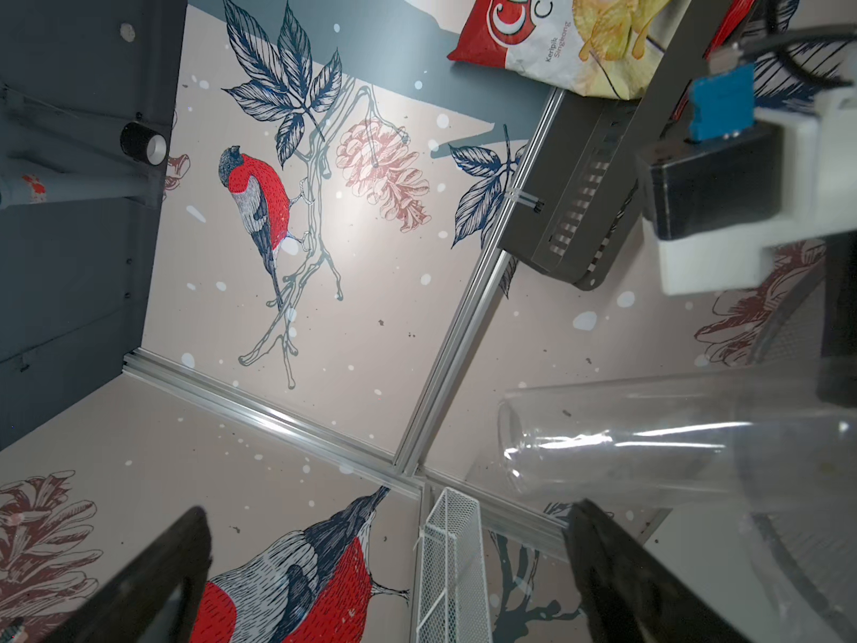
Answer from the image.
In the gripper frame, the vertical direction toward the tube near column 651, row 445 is down.
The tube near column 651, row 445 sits 0.128 metres from the gripper's fingertips.
